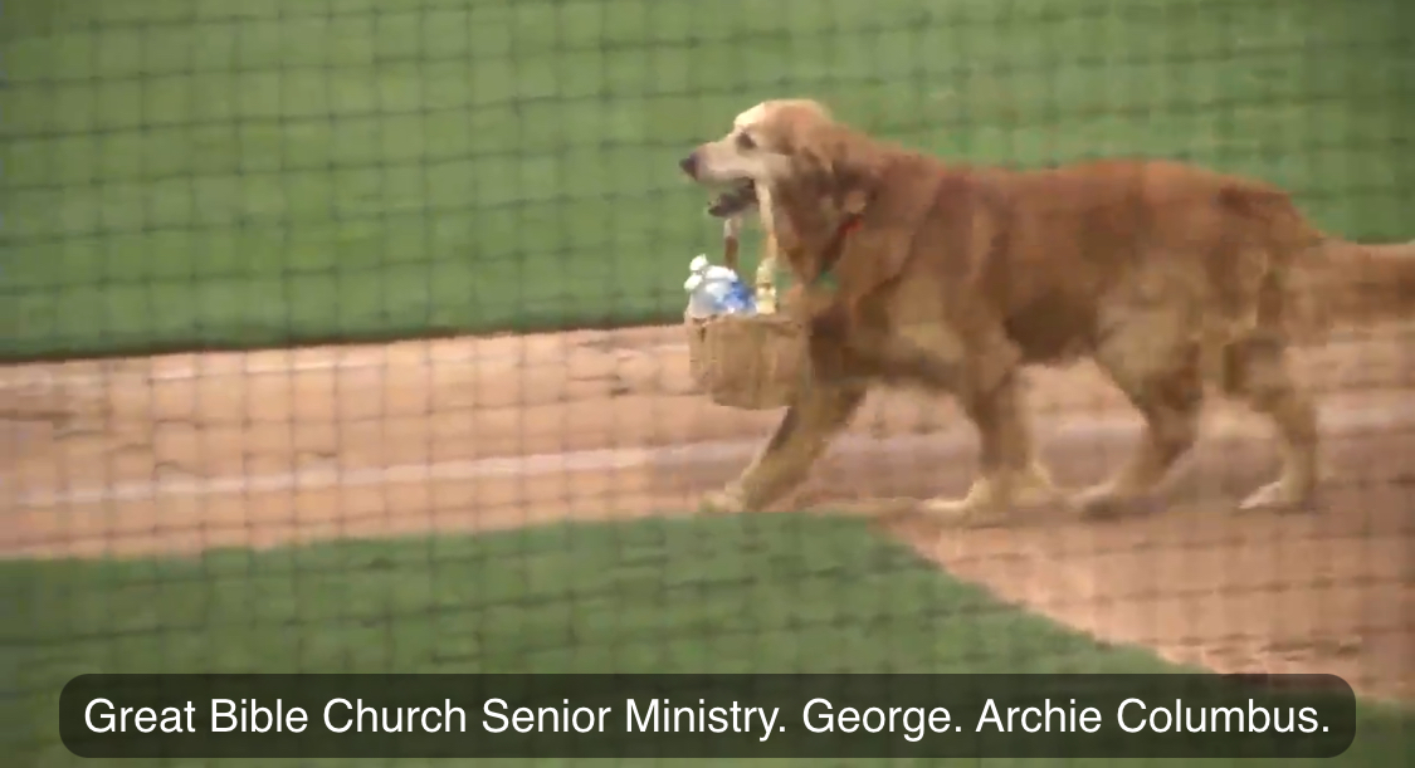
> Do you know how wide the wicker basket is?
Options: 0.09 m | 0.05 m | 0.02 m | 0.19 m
0.19 m
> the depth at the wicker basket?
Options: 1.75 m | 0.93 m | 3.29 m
3.29 m
